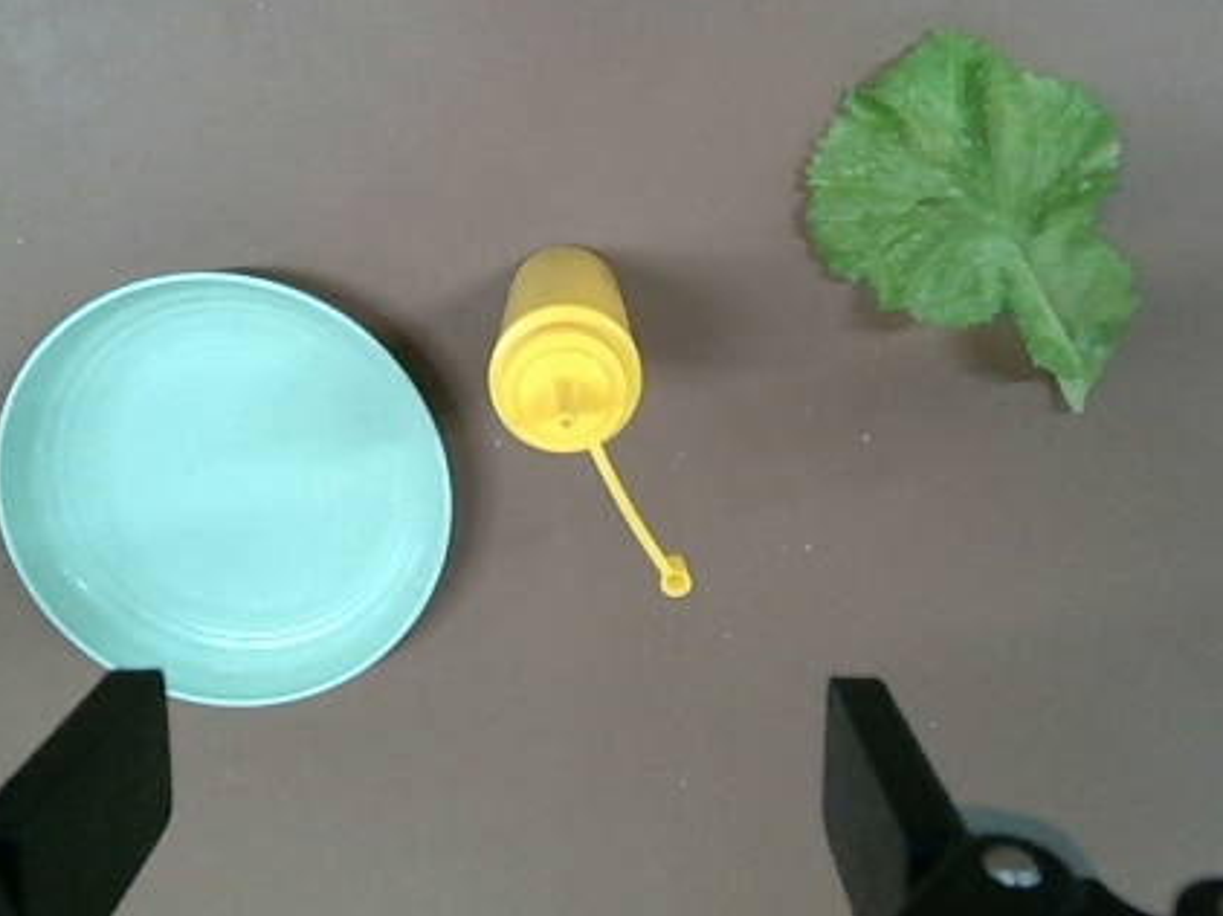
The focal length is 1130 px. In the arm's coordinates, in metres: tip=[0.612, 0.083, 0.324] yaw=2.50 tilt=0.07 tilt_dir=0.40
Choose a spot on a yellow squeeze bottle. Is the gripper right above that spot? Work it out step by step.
Yellow squeeze bottle: at (563, 360)
Where the gripper would land: (559, 392)
Offset right in the image ~ 0.001 m
Offset up in the image ~ 0.010 m
Image right, in the arm's axes = (cos(yaw), sin(yaw)) = (cos(2.50), sin(2.50)) = (-0.801, 0.598)
Image up, in the arm's axes = (-sin(yaw), cos(yaw)) = (-0.598, -0.801)
Move = offset right * image right + offset up * image up = 0.001 * (-0.801, 0.598) + 0.010 * (-0.598, -0.801) = (-0.007, -0.007) m
New position = tip + move = (0.612, 0.083) + (-0.007, -0.007) = (0.605, 0.076) m
Distance to move = sqrt((-0.007)**2 + (-0.007)**2) = 0.010 m
Lined up (within 0.02 m)? 0.010 < 0.02, so yes
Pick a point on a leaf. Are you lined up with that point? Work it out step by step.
Leaf: at (963, 172)
Where the gripper would land: (559, 392)
Offset right in the image ~ 0.162 m
Offset up in the image ~ 0.054 m
Image right, in the arm's axes = (cos(yaw), sin(yaw)) = (cos(2.50), sin(2.50)) = (-0.801, 0.598)
Image up, in the arm's axes = (-sin(yaw), cos(yaw)) = (-0.598, -0.801)
Move = offset right * image right + offset up * image up = 0.162 * (-0.801, 0.598) + 0.054 * (-0.598, -0.801) = (-0.162, 0.054) m
New position = tip + move = (0.612, 0.083) + (-0.162, 0.054) = (0.450, 0.137) m
Distance to move = sqrt((-0.162)**2 + 0.054**2) = 0.171 m
Lined up (within 0.02 m)? 0.171 >= 0.02, so no
